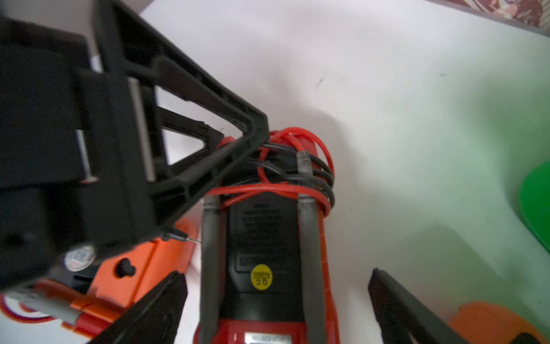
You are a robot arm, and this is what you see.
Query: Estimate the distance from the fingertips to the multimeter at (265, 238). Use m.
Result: 0.020 metres
